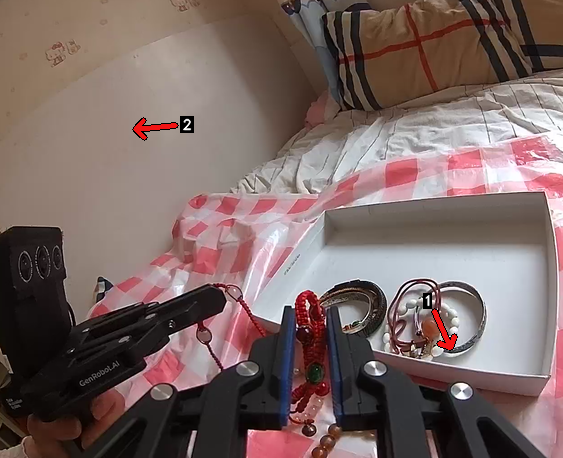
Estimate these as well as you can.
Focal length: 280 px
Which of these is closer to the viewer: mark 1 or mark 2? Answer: Looks like mark 1.
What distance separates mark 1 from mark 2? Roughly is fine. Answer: I'd say 36 in.
